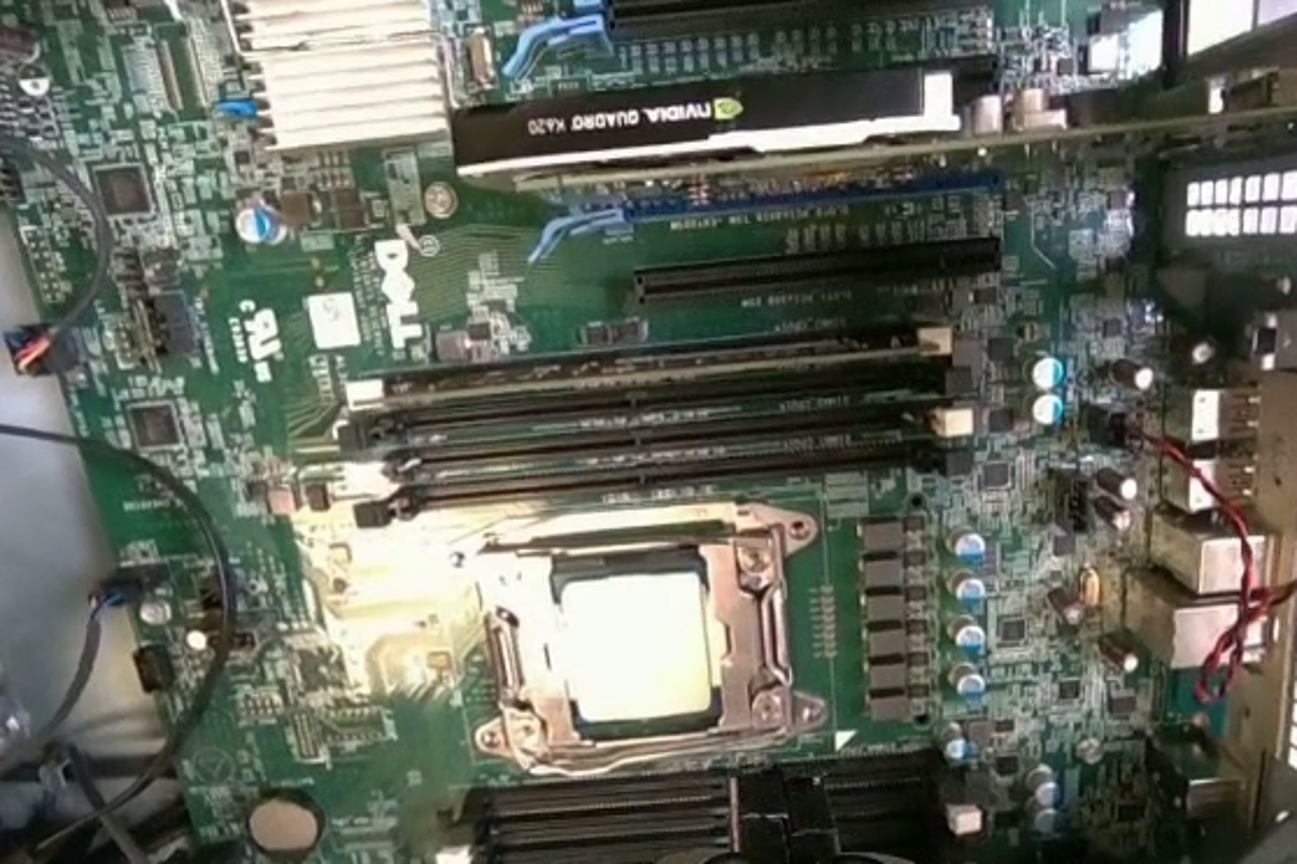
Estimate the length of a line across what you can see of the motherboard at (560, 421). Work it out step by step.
Real span ≈ 27.5 cm
Endpoints: (112, 443), (1143, 394)
Span in the image = √((1143 - 112)² + (443 - 394)²) = 1032 px
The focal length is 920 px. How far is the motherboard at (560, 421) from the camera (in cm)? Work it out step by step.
Distance = focal length × real span / span in the image = 920 × 27.5 / 1032 = 24.5 cm
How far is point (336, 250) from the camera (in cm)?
23.0
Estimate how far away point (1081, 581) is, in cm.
25.6
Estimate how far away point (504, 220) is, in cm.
22.8
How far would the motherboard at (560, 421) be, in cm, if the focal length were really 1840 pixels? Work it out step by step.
Distance = focal length × real span / span in the image = 1840 × 27.5 / 1032 = 49.0 cm
